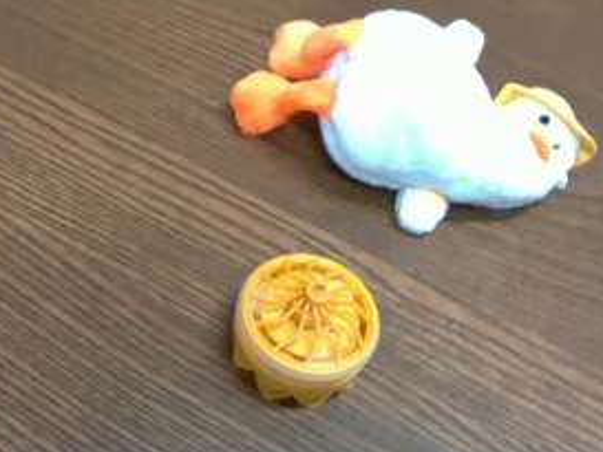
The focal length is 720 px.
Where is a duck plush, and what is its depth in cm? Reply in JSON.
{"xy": [442, 144], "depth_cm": 31.0}
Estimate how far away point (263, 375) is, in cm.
24.1
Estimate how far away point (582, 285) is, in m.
0.332
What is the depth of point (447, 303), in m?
0.304
